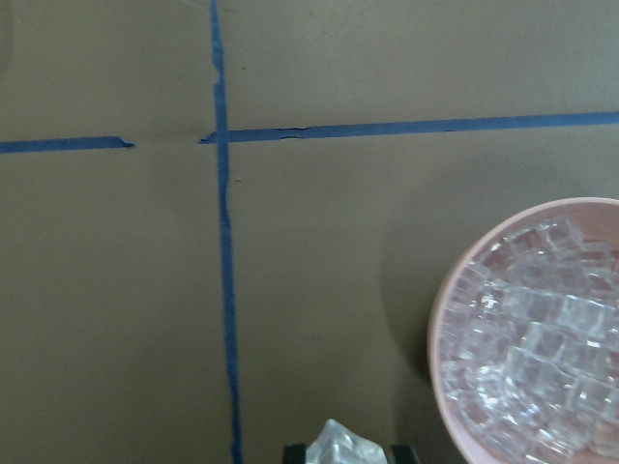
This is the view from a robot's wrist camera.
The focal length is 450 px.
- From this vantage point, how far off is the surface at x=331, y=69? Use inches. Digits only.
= 15.0
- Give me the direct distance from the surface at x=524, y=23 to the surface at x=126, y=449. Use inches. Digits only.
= 19.4
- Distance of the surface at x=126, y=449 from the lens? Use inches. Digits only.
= 14.6
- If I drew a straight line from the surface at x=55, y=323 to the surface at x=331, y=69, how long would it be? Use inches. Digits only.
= 12.4
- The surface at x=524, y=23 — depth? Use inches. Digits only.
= 15.1
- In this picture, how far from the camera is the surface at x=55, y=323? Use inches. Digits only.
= 14.7
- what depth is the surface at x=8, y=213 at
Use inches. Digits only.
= 14.8
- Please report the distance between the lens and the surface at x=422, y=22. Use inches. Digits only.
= 15.1
